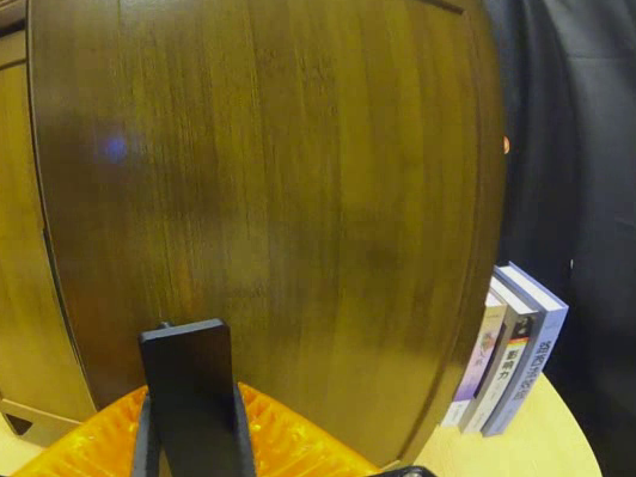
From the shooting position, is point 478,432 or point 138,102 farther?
point 478,432

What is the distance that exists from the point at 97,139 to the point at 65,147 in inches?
0.49

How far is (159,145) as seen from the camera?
0.424 feet

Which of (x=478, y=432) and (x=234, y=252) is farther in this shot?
(x=478, y=432)

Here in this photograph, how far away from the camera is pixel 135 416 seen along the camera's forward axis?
112 mm

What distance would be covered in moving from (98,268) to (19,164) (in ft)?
0.686

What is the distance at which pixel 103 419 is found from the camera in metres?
0.105

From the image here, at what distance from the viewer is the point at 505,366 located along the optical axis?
44.2cm

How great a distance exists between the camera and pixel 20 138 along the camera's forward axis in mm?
229

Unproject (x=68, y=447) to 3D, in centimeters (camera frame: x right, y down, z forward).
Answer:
(-6.7, 7.4, 8.0)

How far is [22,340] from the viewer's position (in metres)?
0.308

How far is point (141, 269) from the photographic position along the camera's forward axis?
0.452 feet

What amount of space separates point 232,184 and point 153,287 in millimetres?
58

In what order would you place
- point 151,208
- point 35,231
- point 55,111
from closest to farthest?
1. point 55,111
2. point 151,208
3. point 35,231

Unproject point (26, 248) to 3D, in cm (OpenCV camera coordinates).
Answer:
(-25.4, 1.3, 26.6)

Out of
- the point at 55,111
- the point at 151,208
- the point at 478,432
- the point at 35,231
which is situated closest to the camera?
the point at 55,111

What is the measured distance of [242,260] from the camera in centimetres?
16.2

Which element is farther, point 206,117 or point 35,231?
point 35,231

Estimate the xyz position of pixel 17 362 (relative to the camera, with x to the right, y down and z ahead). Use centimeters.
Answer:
(-33.6, 17.8, 32.3)

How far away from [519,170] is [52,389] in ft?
3.513

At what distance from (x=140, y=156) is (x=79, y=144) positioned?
0.024m

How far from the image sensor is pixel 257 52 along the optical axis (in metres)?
0.140

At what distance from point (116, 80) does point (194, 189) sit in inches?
2.24
